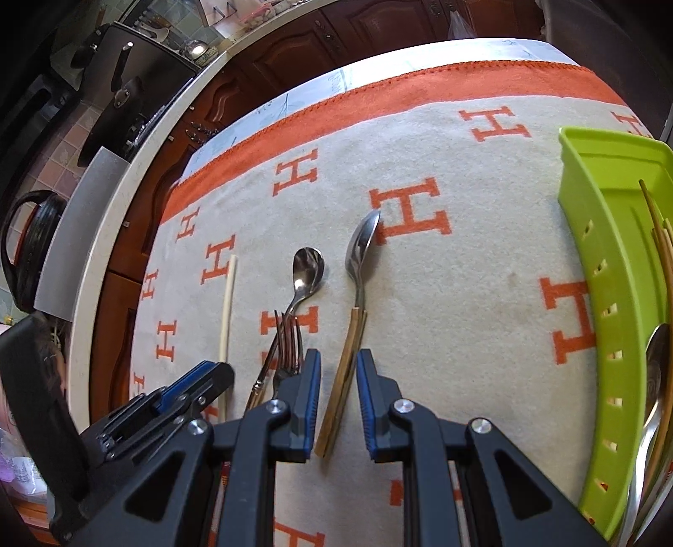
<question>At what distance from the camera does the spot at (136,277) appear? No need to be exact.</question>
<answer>Approximately 37cm</answer>
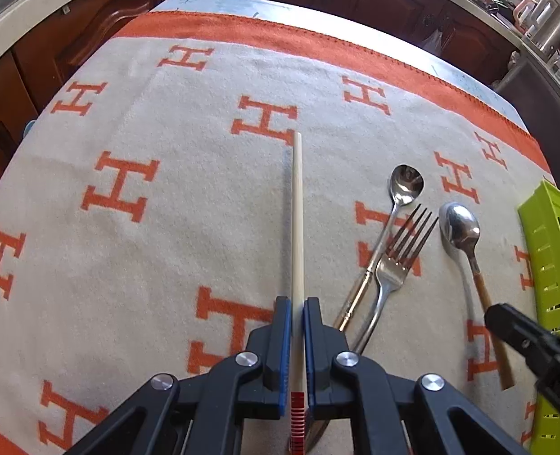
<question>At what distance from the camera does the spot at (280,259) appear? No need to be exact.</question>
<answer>Approximately 15cm</answer>
